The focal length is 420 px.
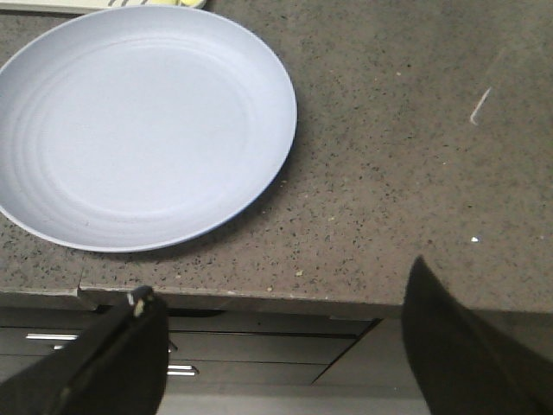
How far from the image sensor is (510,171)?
0.33m

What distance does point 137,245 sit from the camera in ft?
0.88

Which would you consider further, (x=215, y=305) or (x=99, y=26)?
(x=99, y=26)

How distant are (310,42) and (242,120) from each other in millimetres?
114

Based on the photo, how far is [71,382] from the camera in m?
0.07

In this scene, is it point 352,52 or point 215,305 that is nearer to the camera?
point 215,305

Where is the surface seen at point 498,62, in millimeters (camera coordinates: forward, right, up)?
(387, 202, 122)

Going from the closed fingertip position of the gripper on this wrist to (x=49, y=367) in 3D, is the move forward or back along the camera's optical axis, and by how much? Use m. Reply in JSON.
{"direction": "back", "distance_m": 0.041}

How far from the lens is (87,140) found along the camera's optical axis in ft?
1.06

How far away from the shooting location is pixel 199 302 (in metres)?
0.28

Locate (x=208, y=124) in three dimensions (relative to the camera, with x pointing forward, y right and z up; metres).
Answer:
(0.337, -0.052, 0.058)

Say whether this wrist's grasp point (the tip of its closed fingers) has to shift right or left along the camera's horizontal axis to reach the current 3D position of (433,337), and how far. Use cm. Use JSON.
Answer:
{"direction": "right", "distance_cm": 3.3}

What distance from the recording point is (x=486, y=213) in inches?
12.21

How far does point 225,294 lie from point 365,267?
96mm

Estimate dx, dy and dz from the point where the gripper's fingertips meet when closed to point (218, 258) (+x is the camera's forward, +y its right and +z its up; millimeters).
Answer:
(170, -40, -9)

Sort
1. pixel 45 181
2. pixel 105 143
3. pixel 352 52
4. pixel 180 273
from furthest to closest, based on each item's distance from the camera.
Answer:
pixel 352 52
pixel 105 143
pixel 45 181
pixel 180 273

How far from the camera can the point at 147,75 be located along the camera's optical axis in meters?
0.36

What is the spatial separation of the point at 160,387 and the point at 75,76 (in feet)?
1.02

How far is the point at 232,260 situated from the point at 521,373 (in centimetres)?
22.7

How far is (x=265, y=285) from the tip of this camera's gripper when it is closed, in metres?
0.16

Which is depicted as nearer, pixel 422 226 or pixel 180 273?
pixel 180 273

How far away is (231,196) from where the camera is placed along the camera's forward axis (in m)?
0.30

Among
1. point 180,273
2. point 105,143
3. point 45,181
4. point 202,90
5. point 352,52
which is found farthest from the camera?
point 352,52

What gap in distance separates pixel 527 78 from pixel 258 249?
0.941 feet

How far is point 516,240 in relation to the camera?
300 millimetres

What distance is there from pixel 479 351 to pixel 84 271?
0.26m

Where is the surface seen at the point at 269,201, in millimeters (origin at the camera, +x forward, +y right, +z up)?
(310, -3, -3)
